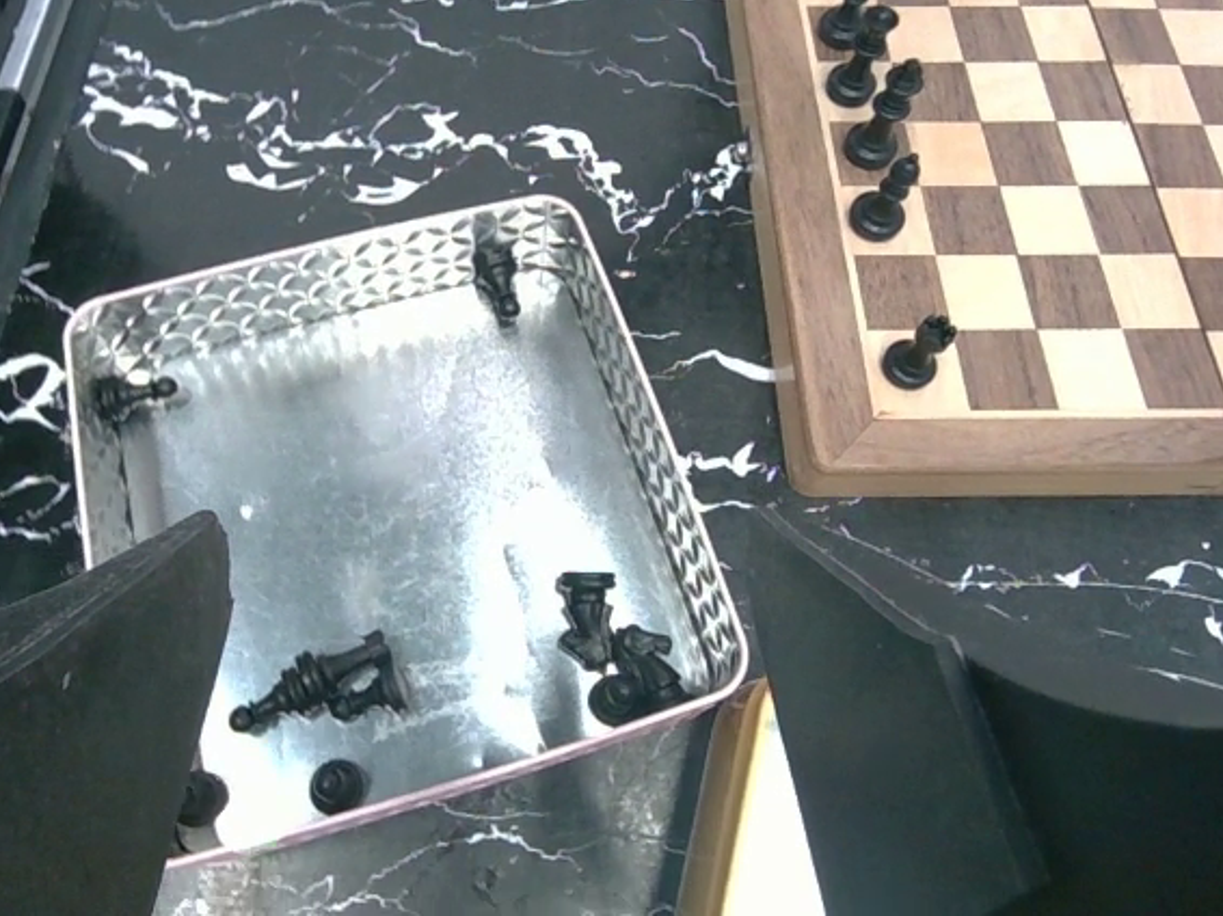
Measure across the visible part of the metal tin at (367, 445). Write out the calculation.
Actual size ≈ 18.0 cm
Edge pixels: (306, 246), (472, 787)
Apparent size = sqrt((472 - 306)^2 + (787 - 246)^2) = 566 px
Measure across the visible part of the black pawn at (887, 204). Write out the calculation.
Actual size ≈ 2.8 cm
Edge pixels: (858, 234), (916, 176)
Apparent size = sqrt((916 - 858)^2 + (234 - 176)^2) = 82 px
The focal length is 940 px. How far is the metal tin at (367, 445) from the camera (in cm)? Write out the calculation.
Distance from the camera = focal length * actual size / apparent size = 940 * 18.0 / 566 = 29.9 cm
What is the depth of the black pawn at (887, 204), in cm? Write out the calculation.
Distance from the camera = focal length * actual size / apparent size = 940 * 2.8 / 82 = 32.1 cm
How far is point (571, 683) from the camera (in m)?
0.294
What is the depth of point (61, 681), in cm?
9.0
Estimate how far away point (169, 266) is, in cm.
36.1
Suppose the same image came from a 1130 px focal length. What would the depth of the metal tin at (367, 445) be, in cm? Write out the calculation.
Distance from the camera = focal length * actual size / apparent size = 1130 * 18.0 / 566 = 35.9 cm
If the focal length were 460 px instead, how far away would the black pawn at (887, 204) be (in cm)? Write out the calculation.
Distance from the camera = focal length * actual size / apparent size = 460 * 2.8 / 82 = 15.7 cm
